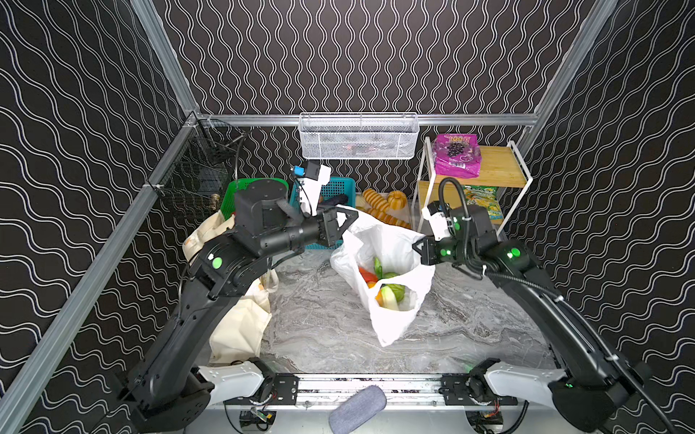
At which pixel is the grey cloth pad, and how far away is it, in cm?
(370, 400), 71.9 cm
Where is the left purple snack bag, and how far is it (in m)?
(459, 156), 0.816 m
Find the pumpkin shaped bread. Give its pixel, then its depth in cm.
(397, 199), 118.0 cm
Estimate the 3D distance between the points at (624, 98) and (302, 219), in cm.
82.8
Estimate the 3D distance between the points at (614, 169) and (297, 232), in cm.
79.7
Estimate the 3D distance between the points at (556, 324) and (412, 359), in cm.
48.0
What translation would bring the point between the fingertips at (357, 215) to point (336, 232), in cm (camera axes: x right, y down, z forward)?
-4.0, 3.3, -4.0
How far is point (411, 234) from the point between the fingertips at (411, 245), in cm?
7.1
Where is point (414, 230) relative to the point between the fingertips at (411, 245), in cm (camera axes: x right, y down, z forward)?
-0.9, -3.9, -6.6
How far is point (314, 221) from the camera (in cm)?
46.2
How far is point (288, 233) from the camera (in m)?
0.437
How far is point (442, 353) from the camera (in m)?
0.826
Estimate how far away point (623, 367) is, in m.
0.388
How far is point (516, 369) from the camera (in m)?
0.592
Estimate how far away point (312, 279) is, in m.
0.983
